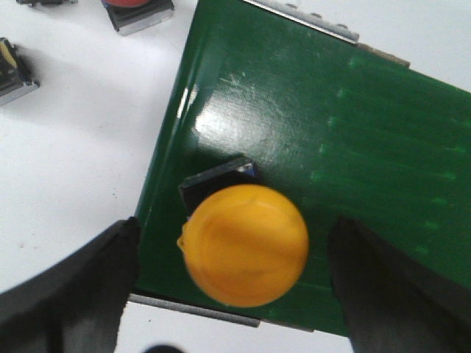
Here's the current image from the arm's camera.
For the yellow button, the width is 5 centimetres.
